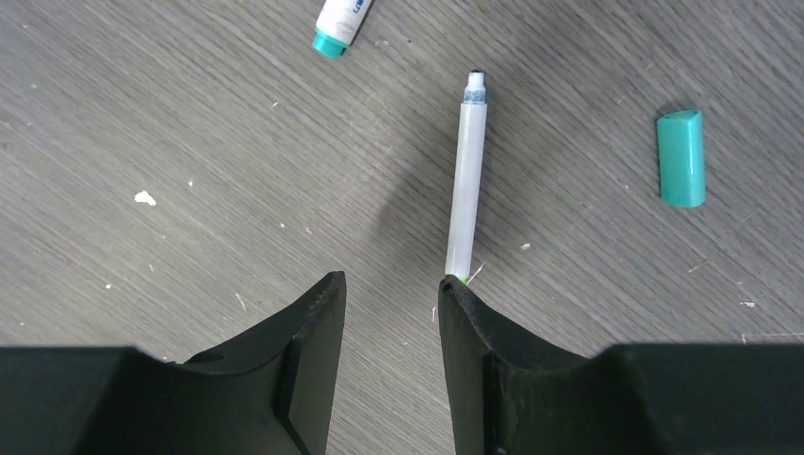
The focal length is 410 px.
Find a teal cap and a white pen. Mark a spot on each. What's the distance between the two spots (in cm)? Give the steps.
Teal cap: at (682, 166), depth: about 13.2 cm
White pen: at (473, 106), depth: about 13.9 cm
Gap across the image: about 7.0 cm
Depth gap = 13.9 - 13.2 = 0.7 cm
Straight-line distance = sqrt(gap across the image^2 + depth gap^2) = sqrt(7.0^2 + 0.7^2) = 7.0 cm
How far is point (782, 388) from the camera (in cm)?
3.2
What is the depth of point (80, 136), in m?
0.18
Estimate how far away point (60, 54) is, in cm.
16.7
